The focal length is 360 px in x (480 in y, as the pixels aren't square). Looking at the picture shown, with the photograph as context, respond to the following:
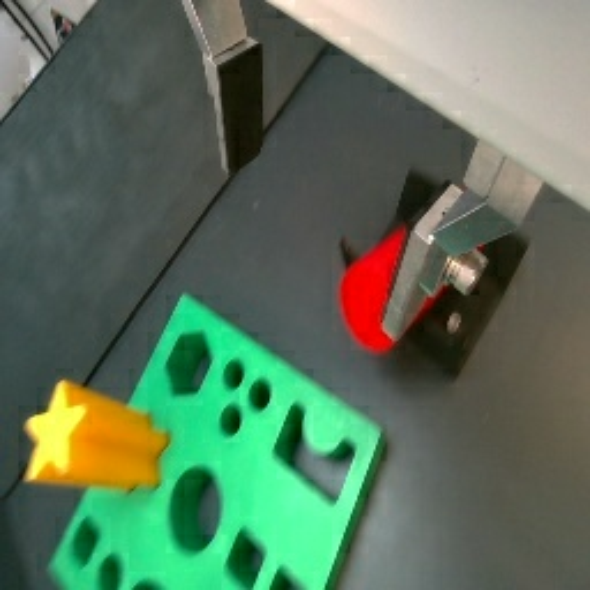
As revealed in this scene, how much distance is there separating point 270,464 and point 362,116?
329mm

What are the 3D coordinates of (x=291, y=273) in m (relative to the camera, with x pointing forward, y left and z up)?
(0.411, -0.004, 0.021)

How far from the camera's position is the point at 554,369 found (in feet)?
0.992

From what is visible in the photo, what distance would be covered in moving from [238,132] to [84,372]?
40.2cm

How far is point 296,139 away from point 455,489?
1.146ft

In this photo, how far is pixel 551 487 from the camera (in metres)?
0.279

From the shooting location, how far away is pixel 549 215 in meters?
0.342

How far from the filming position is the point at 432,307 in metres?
0.343

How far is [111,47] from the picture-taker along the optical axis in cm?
41.6

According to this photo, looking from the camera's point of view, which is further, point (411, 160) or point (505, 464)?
point (411, 160)

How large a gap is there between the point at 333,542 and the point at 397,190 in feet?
0.912

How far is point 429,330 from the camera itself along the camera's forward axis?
0.956 ft

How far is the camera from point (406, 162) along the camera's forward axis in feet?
1.342

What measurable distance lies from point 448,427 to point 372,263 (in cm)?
15.0

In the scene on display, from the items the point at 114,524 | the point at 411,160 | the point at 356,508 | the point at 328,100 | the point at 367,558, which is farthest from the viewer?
the point at 328,100

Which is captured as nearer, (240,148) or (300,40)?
(240,148)

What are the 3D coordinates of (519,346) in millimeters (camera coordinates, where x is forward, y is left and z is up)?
(316, -205, -33)

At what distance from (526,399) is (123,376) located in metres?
0.426

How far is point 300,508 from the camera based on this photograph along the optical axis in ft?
0.935

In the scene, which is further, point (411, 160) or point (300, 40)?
point (300, 40)

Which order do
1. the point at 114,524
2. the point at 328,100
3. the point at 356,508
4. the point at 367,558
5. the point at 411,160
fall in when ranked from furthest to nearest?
the point at 328,100 → the point at 411,160 → the point at 114,524 → the point at 367,558 → the point at 356,508

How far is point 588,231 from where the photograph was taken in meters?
0.327

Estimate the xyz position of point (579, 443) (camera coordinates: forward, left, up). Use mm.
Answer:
(282, -230, -86)
